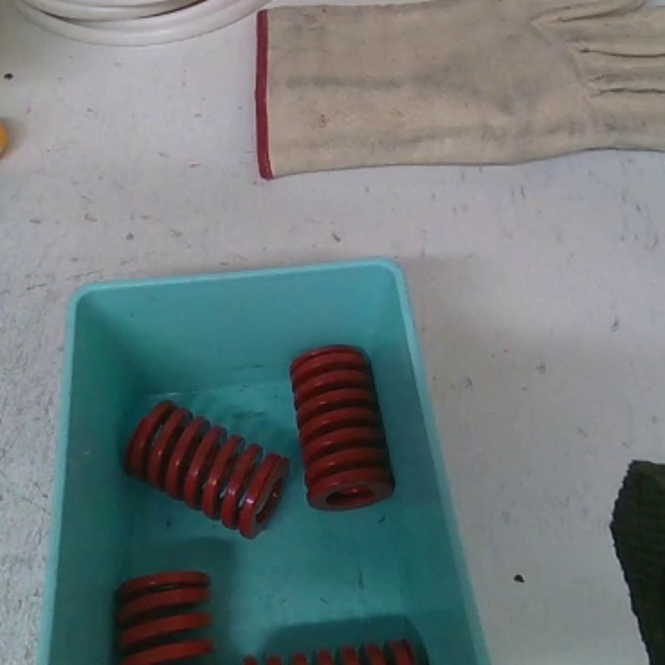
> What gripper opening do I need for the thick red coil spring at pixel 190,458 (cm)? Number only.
2.7
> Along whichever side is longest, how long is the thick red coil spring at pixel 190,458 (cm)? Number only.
5.5
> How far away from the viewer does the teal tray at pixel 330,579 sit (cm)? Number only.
23.7
